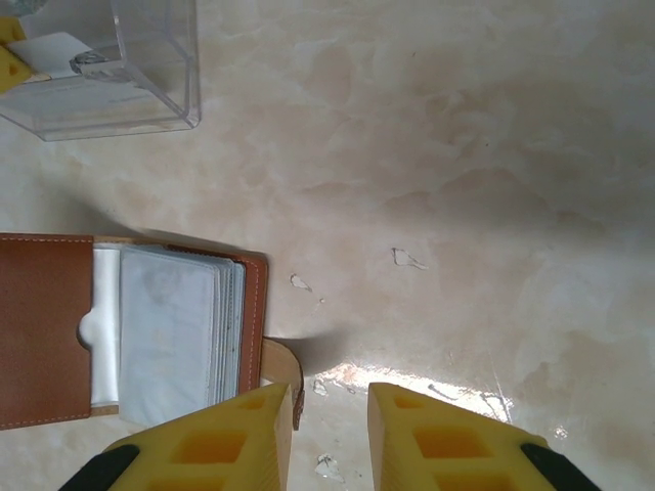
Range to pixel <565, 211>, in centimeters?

16.1cm

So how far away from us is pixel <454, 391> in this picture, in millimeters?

182mm

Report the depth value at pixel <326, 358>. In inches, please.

7.8in

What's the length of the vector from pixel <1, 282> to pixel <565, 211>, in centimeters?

26.1cm

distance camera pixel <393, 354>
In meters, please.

0.188m

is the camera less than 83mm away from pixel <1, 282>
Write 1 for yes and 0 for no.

0

